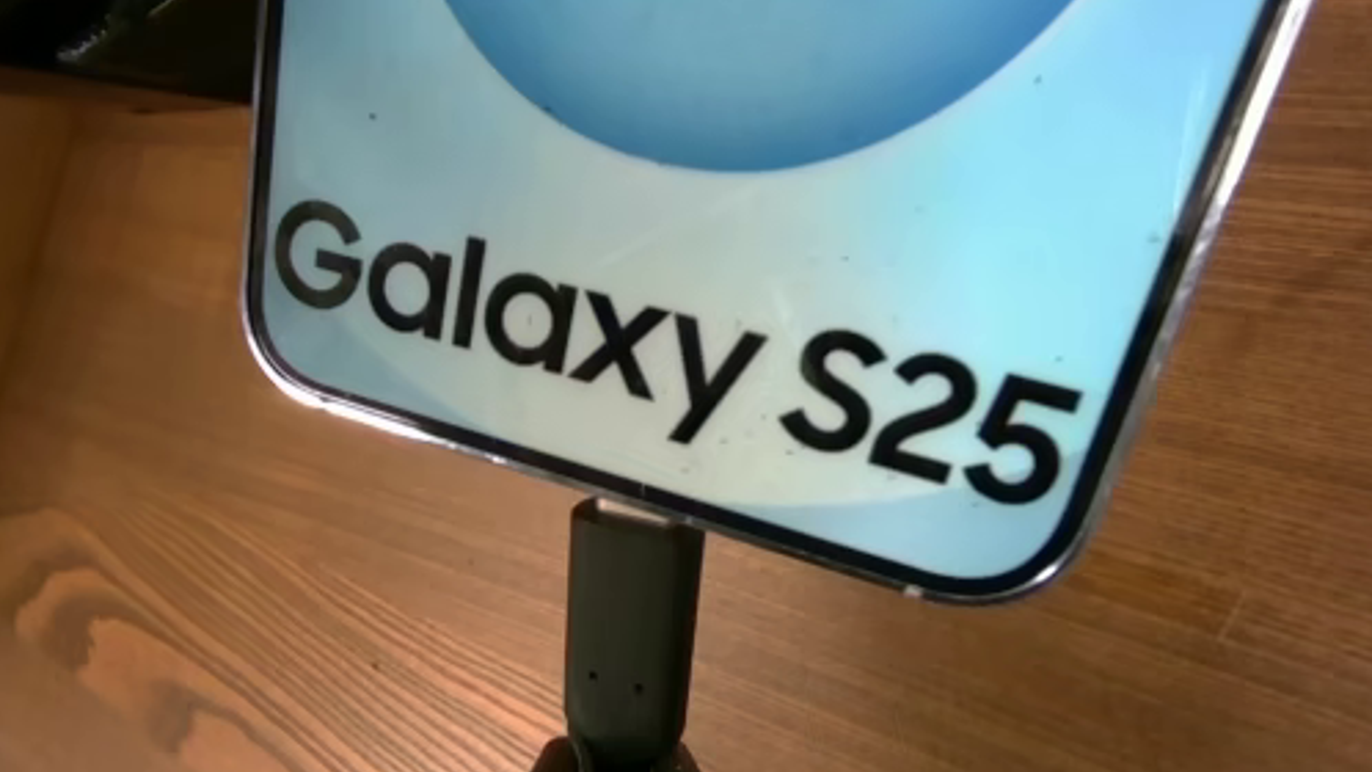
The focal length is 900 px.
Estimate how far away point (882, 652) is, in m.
0.344
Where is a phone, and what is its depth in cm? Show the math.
Pixel: (734, 230)
Edge pixels: (249, 279), (1194, 279)
Apparent size = 1194 - 249 = 945 px
True size ~ 7.0 cm
Depth = focal length * true size / apparent size = 900 * 7.0 / 945 = 6.7 cm
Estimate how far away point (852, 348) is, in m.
0.062
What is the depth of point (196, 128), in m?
0.622
